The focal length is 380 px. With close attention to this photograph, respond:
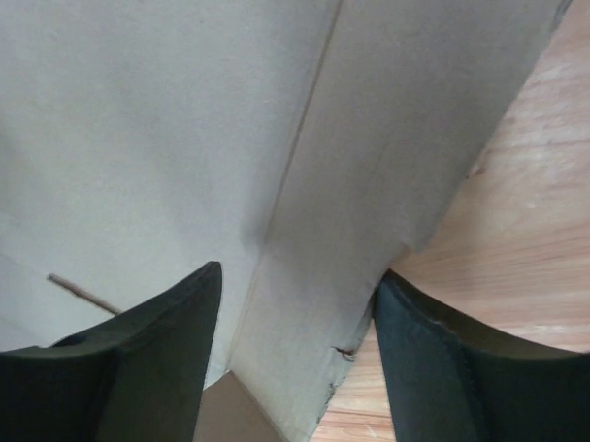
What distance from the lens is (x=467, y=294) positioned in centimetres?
14.3

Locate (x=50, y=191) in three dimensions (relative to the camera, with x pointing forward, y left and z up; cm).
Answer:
(19.2, 12.4, 1.5)

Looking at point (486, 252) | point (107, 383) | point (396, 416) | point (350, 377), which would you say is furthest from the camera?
point (350, 377)

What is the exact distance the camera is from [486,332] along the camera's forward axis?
8.1 cm

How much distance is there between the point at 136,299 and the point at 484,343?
0.602ft

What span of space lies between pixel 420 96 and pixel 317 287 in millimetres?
87

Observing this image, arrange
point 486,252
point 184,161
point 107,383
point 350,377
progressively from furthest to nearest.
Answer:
point 350,377
point 184,161
point 486,252
point 107,383

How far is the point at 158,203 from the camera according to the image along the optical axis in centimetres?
17.3

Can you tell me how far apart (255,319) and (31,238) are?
138mm

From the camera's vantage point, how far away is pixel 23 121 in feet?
0.579

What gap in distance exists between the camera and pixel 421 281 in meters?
0.147

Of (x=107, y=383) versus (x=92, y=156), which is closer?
(x=107, y=383)

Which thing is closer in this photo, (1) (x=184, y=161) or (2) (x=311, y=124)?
(2) (x=311, y=124)

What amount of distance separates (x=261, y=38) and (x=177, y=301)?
3.49 inches

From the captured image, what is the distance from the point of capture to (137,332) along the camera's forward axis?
81 mm

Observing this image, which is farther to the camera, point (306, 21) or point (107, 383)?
point (306, 21)

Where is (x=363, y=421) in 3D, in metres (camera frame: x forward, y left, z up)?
(0.192, -0.035, -0.103)

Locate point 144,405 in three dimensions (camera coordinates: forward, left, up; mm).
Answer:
(78, 31, -38)

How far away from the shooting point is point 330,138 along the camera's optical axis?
13.4cm

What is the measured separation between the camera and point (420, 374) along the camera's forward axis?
3.52 inches

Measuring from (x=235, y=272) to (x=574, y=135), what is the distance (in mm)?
139

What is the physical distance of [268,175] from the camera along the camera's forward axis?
0.149 m

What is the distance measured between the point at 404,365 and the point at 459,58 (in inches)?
3.54
